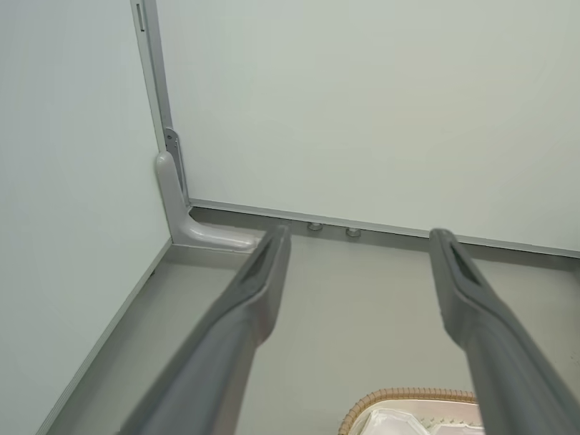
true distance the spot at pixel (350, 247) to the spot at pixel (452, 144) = 33.0 cm
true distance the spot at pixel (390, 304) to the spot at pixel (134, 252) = 47.1 cm
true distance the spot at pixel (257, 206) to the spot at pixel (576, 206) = 69.1 cm
